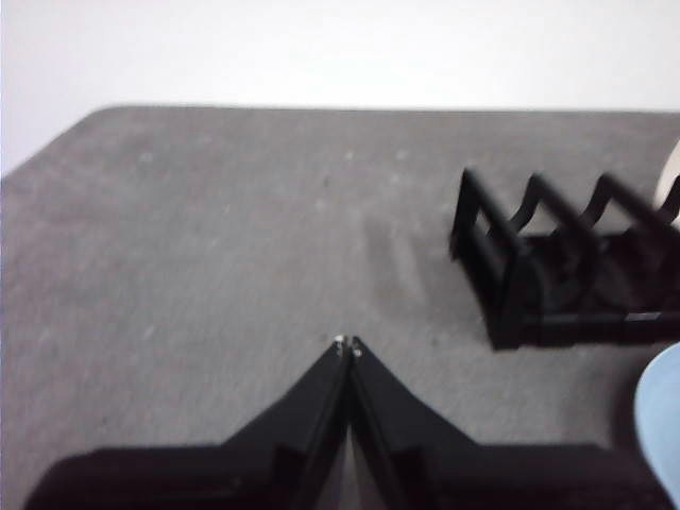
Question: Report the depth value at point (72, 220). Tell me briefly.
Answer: From the lens, point (72, 220) is about 44.0 cm away.

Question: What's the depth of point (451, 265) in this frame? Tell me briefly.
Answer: Relative to the camera, point (451, 265) sits at a depth of 39.6 cm.

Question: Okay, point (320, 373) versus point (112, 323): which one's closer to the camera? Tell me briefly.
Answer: The nearer to the camera, of point (320, 373) and point (112, 323), is point (320, 373).

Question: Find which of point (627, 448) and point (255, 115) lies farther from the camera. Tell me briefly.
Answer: Ranking point (627, 448) and point (255, 115) by depth, the farther comes out as point (255, 115).

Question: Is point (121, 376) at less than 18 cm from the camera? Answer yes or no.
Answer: no

